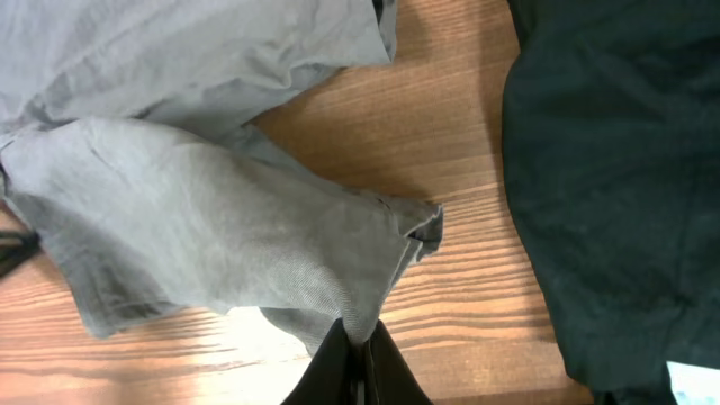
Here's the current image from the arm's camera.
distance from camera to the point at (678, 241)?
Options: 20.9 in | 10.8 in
10.8 in
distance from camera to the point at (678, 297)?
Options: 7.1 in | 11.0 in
11.0 in
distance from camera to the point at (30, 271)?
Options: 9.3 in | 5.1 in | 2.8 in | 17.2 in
17.2 in
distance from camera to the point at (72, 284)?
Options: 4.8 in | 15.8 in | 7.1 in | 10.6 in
15.8 in
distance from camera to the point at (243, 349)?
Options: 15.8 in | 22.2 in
15.8 in
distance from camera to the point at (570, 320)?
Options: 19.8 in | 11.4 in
11.4 in
